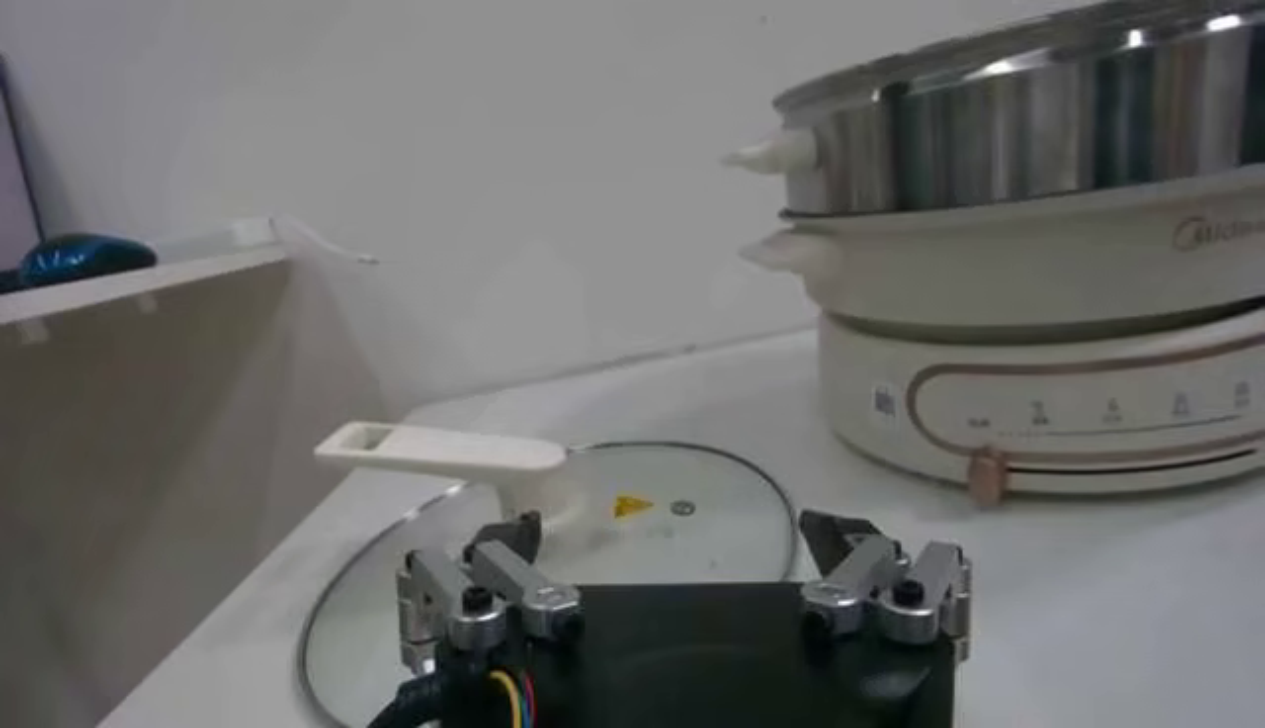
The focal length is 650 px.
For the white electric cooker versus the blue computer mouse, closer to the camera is the white electric cooker.
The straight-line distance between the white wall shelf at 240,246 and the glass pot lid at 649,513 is 56.9 centimeters.
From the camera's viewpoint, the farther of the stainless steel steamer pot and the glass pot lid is the glass pot lid.
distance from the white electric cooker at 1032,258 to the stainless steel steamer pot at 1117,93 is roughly 6.9 centimeters
